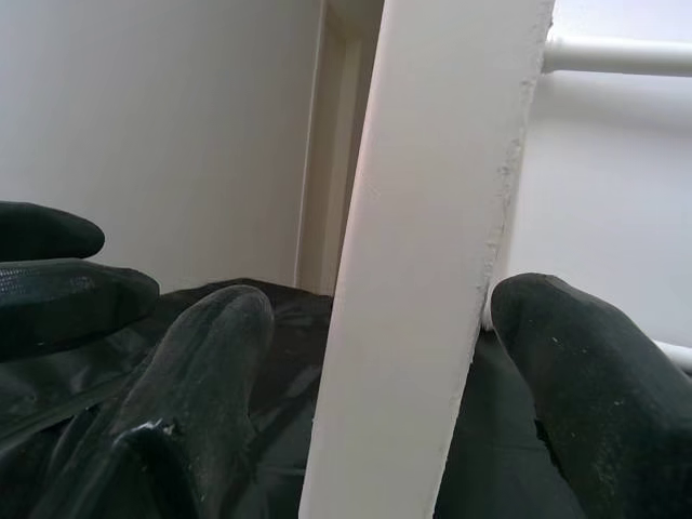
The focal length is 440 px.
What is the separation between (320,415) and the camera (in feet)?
0.357

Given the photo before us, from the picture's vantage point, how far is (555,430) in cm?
7.4

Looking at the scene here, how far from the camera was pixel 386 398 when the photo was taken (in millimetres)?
104

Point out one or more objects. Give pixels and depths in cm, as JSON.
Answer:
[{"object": "leg", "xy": [422, 271], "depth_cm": 9.7}]

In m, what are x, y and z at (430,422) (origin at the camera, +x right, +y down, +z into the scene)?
(0.021, 0.040, 0.105)

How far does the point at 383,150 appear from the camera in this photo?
9.3 centimetres

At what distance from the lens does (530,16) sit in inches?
3.43

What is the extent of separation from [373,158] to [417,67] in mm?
20

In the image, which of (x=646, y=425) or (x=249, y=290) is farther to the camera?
(x=249, y=290)

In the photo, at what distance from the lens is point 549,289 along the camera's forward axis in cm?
8.8

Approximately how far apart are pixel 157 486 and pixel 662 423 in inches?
2.61

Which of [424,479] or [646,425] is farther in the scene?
[424,479]

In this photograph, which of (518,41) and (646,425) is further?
(518,41)

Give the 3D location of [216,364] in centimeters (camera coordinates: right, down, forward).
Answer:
(-2.0, 1.7, 6.9)

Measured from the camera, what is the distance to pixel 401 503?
0.110 m

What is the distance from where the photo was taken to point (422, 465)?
0.108m

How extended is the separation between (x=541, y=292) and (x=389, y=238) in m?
0.033

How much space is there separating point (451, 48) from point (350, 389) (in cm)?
7.9
